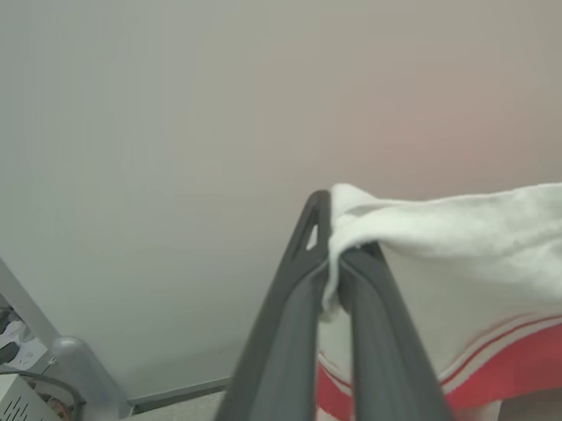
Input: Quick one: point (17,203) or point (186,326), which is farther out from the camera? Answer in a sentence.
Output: Point (186,326) is the farther one.
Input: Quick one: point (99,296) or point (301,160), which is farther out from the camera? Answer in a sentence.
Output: Point (99,296) is the farther one.
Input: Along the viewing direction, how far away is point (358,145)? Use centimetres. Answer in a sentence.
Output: It's about 37.4 cm away.
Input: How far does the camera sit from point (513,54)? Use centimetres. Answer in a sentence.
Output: I'd say 32.8 cm.
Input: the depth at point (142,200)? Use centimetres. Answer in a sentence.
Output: I'd estimate 39.5 cm.
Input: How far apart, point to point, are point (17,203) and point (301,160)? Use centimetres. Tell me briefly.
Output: Somewhere around 28.7 cm.
